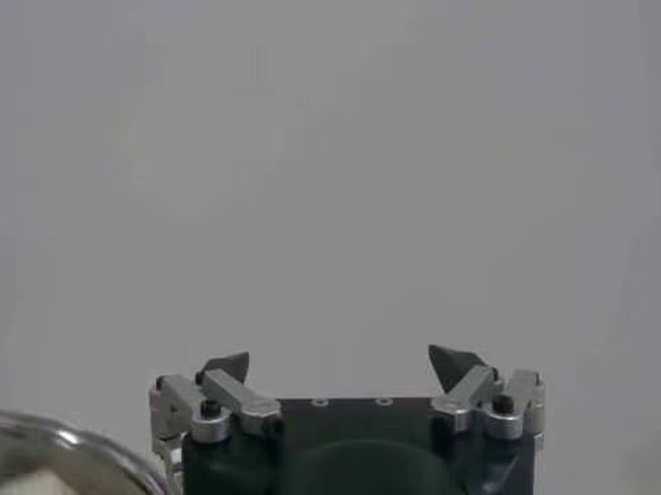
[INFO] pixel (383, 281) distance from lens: 55.1 cm
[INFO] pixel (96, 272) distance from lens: 67.8 cm
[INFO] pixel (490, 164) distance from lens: 55.1 cm
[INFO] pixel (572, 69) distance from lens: 54.9 cm
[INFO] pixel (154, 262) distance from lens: 65.4 cm
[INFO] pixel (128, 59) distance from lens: 75.5 cm
